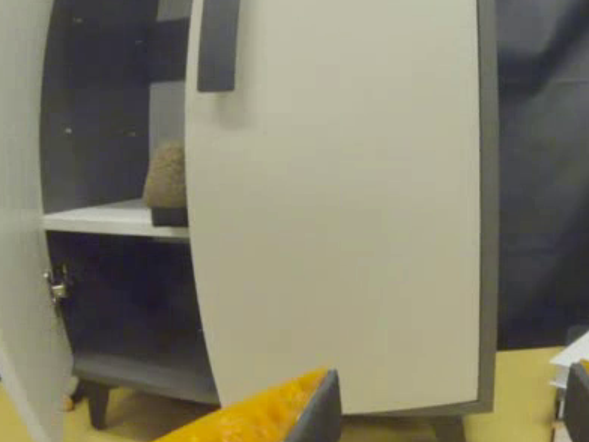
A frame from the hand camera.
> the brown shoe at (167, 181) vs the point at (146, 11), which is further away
point at (146, 11)
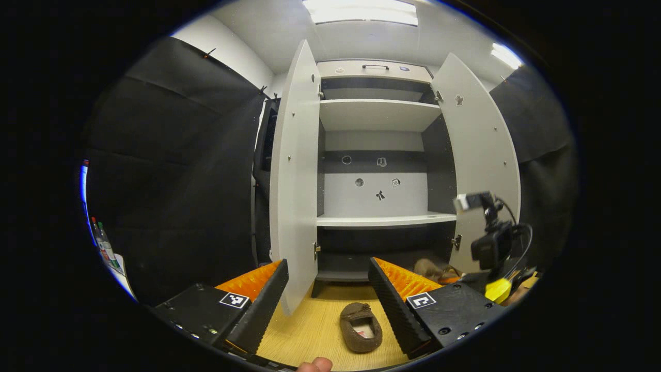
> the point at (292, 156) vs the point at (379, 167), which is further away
point at (379, 167)
